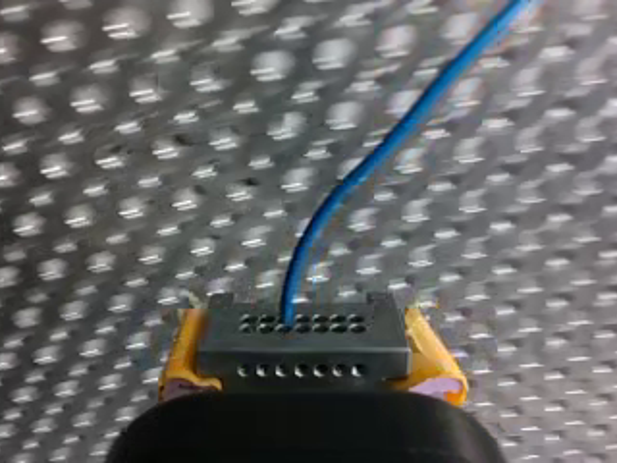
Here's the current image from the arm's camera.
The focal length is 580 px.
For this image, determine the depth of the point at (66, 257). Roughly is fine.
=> 218 mm
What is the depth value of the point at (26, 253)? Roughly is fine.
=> 217 mm
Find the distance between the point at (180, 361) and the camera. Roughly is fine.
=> 110 mm
